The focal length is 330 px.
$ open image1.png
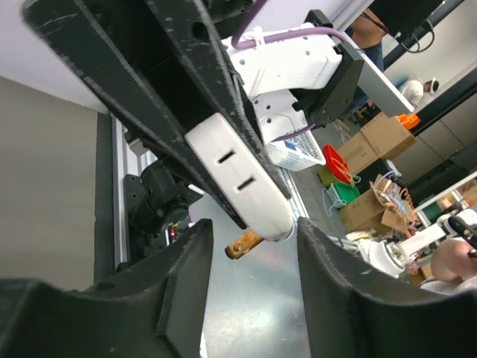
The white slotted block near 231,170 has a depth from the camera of 11.9 cm.
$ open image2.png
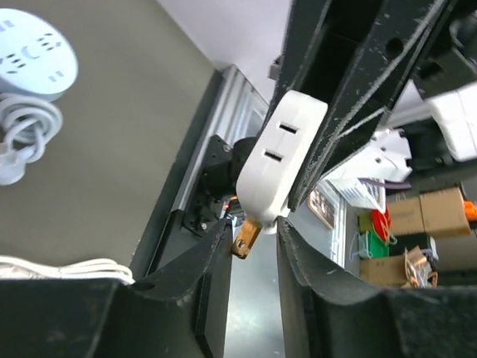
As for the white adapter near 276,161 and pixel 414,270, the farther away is pixel 414,270.
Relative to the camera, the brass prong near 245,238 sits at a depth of 13.4 cm.
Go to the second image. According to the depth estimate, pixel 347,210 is 106.2 cm from the camera.
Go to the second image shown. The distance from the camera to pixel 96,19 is 48.6 cm.
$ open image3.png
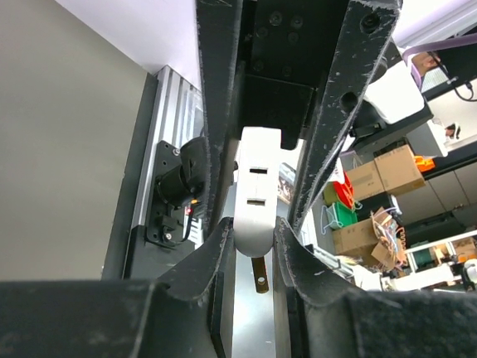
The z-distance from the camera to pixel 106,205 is 47.1 cm.
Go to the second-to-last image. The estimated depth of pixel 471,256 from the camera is 395.3 cm.
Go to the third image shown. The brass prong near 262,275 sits 14.2 cm from the camera.
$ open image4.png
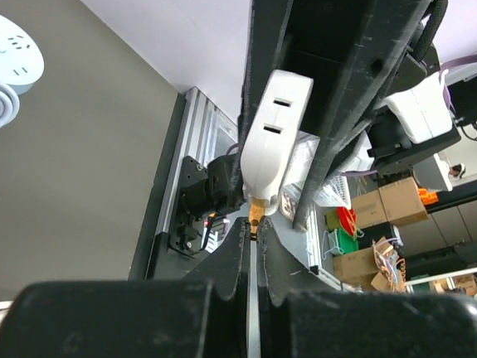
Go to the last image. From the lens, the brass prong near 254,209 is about 13.1 cm away.
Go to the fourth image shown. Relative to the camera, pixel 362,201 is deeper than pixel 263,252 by 405.6 cm.
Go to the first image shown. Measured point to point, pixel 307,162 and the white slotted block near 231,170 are 97.3 cm apart.
